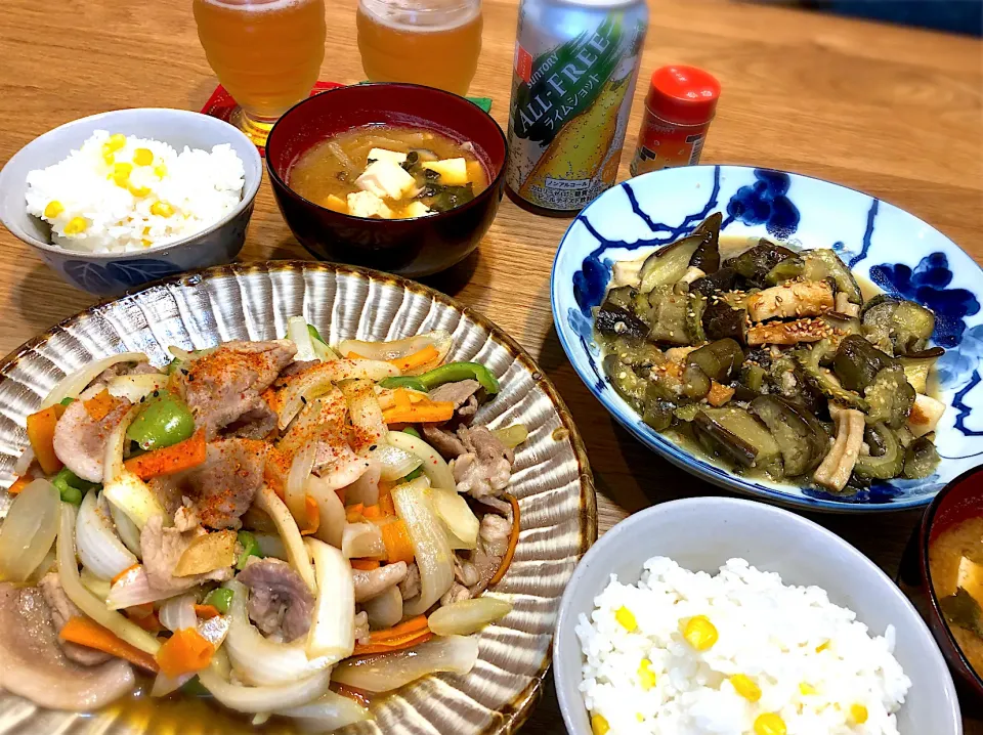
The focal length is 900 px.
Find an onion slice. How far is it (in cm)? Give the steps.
Location: (88, 597)
Endpoints: (61, 505), (152, 654)
Size in the image = √((152 - 61)² + (654 - 505)²) = 175 px
Real size ≈ 6.0 cm
Depth = focal length × real size / size in the image = 900 × 6.0 / 175 = 30.9 cm
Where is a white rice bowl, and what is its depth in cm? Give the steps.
Location: (134, 193)
Endpoints: (28, 204), (243, 183)
Size in the image = √((243 - 28)² + (204 - 183)²) = 216 px
Real size ≈ 10.1 cm
Depth = focal length × real size / size in the image = 900 × 10.1 / 216 = 42.1 cm
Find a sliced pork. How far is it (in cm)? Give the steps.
Location: (232, 381)
Endpoints: (191, 411), (289, 341)
Size in the image = √((289 - 191)² + (411 - 341)²) = 120 px
Real size ≈ 4.5 cm
Depth = focal length × real size / size in the image = 900 × 4.5 / 120 = 33.8 cm
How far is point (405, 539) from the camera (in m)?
0.331
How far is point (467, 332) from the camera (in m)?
0.401
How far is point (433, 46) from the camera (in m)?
0.519
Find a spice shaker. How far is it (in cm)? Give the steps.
Location: (675, 118)
Endpoints: (652, 170), (696, 69)
Size in the image = √((696 - 652)² + (170 - 69)²) = 110 px
Real size ≈ 6.4 cm
Depth = focal length × real size / size in the image = 900 × 6.4 / 110 = 52.4 cm
